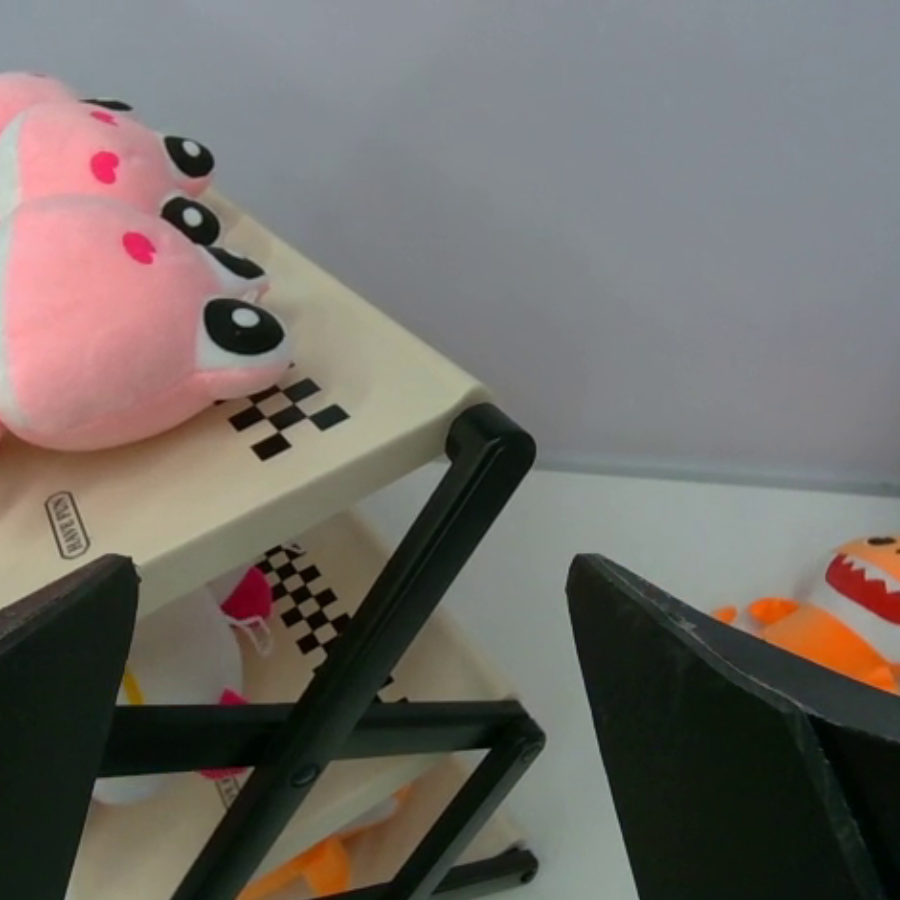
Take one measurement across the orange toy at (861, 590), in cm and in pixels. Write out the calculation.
Actual span ≈ 10.5 cm
Edge pixels: (842, 545), (897, 674)
Span in pixels = √((897 − 842)² + (674 − 545)²) = 140 px
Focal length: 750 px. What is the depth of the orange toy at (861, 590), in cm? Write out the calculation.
Depth = focal length × actual span / span in pixels = 750 × 10.5 / 140 = 56.2 cm
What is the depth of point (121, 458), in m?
0.280
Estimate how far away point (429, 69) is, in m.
0.636
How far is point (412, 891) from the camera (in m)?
0.413
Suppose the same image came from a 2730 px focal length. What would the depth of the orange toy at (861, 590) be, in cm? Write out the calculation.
Depth = focal length × actual span / span in pixels = 2730 × 10.5 / 140 = 204.8 cm
